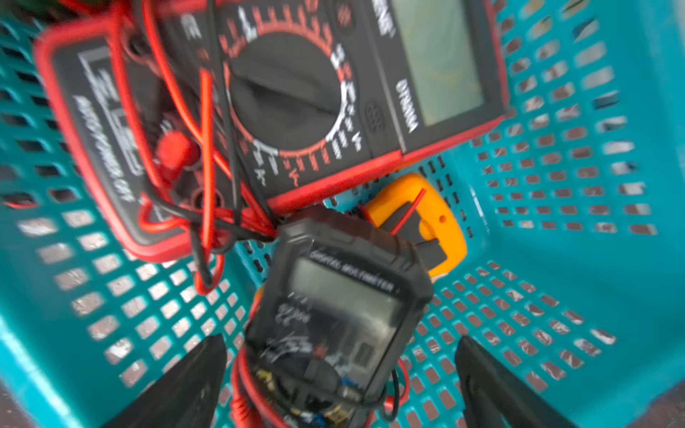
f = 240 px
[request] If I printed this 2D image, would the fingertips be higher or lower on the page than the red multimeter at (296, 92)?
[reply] lower
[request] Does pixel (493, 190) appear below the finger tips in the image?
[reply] no
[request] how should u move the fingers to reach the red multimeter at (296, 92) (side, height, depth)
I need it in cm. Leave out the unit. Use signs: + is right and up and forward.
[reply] (-1.7, 8.4, 4.1)
